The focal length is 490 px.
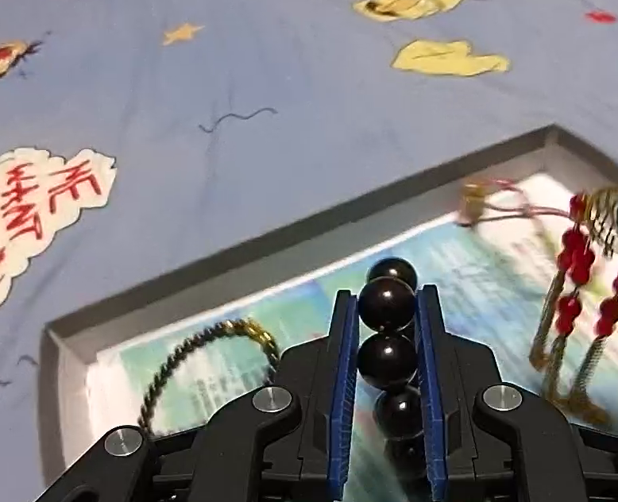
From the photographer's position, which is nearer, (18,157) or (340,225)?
(340,225)

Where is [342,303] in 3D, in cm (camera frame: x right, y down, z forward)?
(0.8, 1.3, 12.3)

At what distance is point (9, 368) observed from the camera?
0.217 meters

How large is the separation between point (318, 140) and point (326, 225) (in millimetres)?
102

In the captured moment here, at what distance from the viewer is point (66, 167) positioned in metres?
0.321

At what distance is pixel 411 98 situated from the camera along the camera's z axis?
338 millimetres

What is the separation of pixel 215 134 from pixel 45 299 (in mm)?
160

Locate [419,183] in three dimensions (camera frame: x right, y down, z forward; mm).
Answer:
(55, -33, 237)

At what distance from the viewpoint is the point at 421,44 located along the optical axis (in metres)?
0.393

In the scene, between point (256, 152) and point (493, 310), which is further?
point (256, 152)

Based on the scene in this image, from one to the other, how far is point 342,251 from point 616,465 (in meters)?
0.185

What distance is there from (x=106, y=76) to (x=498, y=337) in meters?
0.393

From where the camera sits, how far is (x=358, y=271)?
0.788ft

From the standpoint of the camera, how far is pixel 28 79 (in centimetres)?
42.3

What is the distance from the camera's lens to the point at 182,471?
7.6 cm

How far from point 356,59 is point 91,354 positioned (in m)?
0.302

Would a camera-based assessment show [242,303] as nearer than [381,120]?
Yes

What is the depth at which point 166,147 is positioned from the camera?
32.5 centimetres

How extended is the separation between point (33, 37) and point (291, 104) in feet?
1.301

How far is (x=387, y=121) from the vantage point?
32.1 centimetres

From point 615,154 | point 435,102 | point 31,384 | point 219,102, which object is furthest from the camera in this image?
point 219,102

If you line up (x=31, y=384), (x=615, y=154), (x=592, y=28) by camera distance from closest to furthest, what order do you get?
(x=31, y=384), (x=615, y=154), (x=592, y=28)

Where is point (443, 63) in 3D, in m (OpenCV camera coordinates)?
(0.109, -0.154, 0.370)
